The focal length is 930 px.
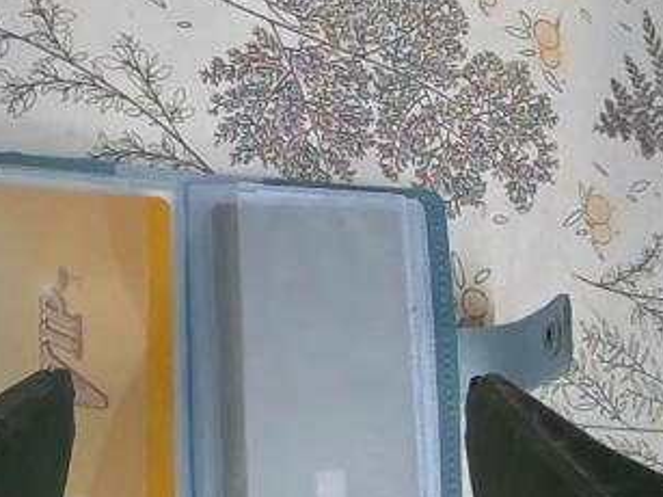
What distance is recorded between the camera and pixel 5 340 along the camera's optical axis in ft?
0.668

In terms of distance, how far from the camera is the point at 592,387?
0.974 ft

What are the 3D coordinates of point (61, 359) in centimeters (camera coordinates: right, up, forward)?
(-6.2, -2.5, 20.9)

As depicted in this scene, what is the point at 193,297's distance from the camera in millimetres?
227

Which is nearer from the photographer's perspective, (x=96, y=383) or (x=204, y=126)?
(x=96, y=383)

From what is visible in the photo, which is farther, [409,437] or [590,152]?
[590,152]

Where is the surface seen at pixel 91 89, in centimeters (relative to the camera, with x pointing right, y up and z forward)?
(-6.1, 4.0, 23.4)

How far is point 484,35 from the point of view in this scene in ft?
0.979

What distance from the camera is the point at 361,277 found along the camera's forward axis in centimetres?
24.8

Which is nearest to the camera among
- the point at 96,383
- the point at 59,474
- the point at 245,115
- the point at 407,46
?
the point at 59,474

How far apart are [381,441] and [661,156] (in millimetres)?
155

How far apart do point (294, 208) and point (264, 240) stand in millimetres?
13

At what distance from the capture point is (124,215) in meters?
0.221

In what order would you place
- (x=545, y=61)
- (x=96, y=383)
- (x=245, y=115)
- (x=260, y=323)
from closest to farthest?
(x=96, y=383), (x=260, y=323), (x=245, y=115), (x=545, y=61)

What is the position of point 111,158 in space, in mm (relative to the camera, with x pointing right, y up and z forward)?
(-56, 23, 234)

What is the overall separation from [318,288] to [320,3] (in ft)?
0.283

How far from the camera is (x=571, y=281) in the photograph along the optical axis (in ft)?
0.983

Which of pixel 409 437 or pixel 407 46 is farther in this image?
pixel 407 46

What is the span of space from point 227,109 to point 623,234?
0.469 feet

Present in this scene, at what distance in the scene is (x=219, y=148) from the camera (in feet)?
0.815

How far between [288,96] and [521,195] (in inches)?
3.30

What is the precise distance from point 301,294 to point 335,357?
0.061 feet

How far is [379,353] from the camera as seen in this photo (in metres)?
0.247
